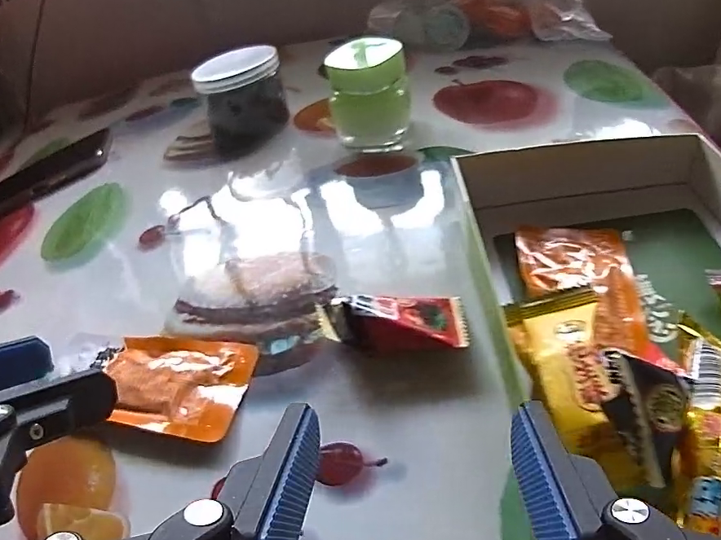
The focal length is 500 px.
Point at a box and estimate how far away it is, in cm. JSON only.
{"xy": [691, 213], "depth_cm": 24.7}
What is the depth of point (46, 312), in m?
0.257
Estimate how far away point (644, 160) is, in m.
0.254
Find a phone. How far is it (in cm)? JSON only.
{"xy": [79, 158], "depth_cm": 38.9}
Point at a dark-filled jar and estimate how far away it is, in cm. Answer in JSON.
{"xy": [242, 92], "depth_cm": 34.2}
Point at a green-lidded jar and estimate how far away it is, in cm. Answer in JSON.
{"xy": [364, 70], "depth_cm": 29.6}
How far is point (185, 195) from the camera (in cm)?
32.5
